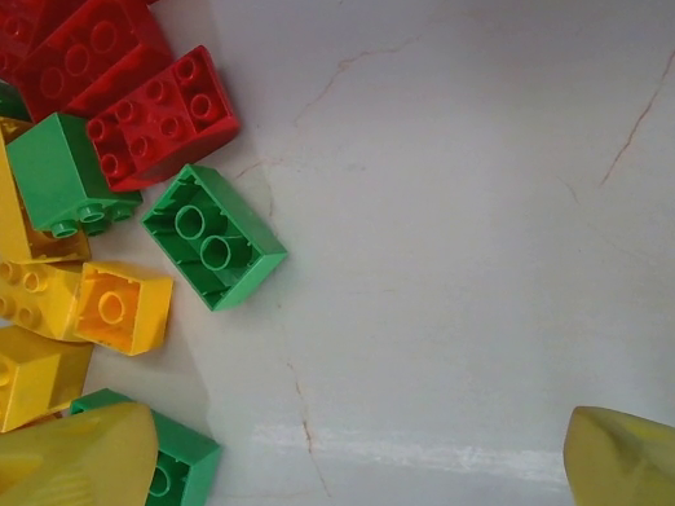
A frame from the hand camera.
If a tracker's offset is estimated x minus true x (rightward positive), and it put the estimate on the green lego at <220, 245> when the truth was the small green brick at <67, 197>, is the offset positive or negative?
Positive

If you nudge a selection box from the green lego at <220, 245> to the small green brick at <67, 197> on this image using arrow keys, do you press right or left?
Left

